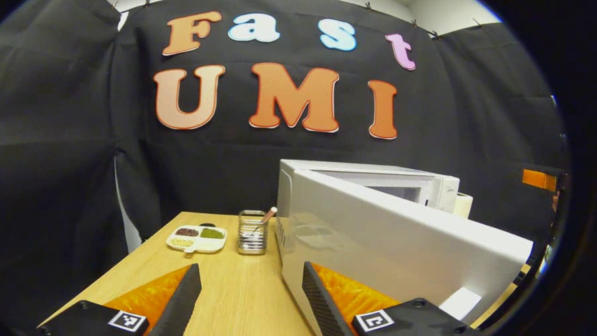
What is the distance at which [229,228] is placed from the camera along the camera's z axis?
698mm

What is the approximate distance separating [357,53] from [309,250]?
1.031m

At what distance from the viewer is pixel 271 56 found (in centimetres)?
81.4

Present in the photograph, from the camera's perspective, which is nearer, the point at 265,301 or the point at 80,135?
the point at 265,301

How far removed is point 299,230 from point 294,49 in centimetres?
87.8

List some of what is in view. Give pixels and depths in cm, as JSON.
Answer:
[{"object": "utensil", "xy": [270, 214], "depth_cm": 50.9}, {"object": "table", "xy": [236, 325], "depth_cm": 25.4}]

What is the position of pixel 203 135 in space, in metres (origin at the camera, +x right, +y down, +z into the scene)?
(-0.384, -0.156, 0.792)

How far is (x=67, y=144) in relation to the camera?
40.3 centimetres

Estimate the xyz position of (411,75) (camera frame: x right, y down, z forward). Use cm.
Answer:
(68.2, -58.7, 98.3)

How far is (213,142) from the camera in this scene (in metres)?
0.802

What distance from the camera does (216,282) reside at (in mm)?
370

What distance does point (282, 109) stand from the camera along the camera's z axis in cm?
83.0

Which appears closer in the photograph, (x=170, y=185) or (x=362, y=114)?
(x=170, y=185)

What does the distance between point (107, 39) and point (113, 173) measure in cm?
81.8

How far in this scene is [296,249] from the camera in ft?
1.183

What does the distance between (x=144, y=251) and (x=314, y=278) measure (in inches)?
21.01

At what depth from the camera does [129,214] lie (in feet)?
2.525
